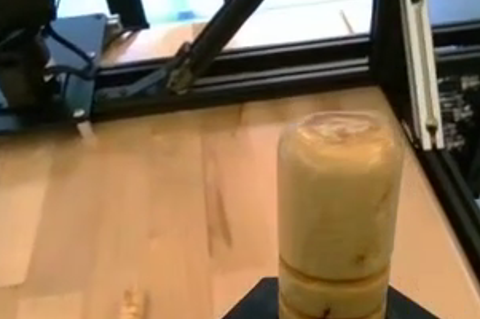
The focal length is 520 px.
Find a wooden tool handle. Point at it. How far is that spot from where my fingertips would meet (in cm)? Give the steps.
Where the fingertips would meet: pixel (318, 301), depth ~ 11.0 cm
Wooden tool handle: pixel (338, 152), depth ~ 6.5 cm
Ahead = object depth - fingertip depth = 6.5 - 11.0 = -4.5 cm
Right of the fingertips ~ -0.2 cm
Down from the fingertips ~ -2.6 cm
Total distance = sqrt(ahead**2 + right**2 + down**2) = sqrt((-4.5)**2 + (-0.2)**2 + (-2.6)**2) = 5.2 cm
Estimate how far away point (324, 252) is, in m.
0.070
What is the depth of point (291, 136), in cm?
6.9
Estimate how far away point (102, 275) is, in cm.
39.2
